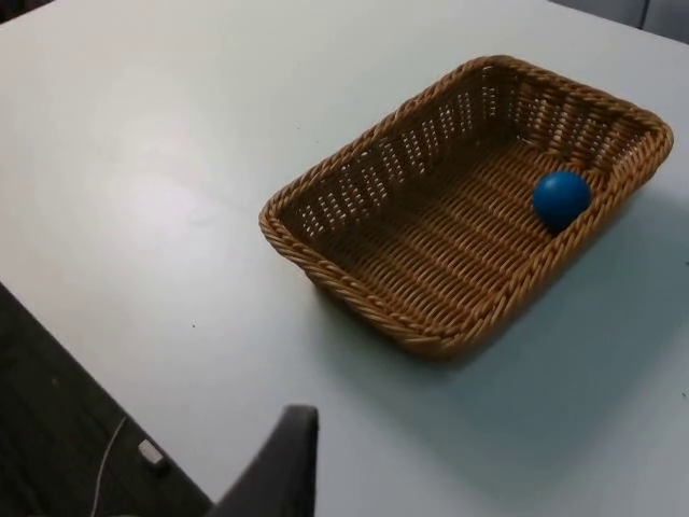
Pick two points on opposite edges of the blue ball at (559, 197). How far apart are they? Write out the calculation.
Real size ≈ 4.3 cm
Endpoints: (539, 218), (580, 177)
Size in the image = √((580 − 539)² + (218 − 177)²) = 58 px
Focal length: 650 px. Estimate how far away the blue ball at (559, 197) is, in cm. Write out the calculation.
Distance from the camera = focal length × real size ÷ size in the image = 650 × 4.3 ÷ 58 = 48.2 cm
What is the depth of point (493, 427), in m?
0.432
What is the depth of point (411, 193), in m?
0.579
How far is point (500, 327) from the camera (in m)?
0.485
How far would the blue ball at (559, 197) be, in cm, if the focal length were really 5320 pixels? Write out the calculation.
Distance from the camera = focal length × real size ÷ size in the image = 5320 × 4.3 ÷ 58 = 394.4 cm
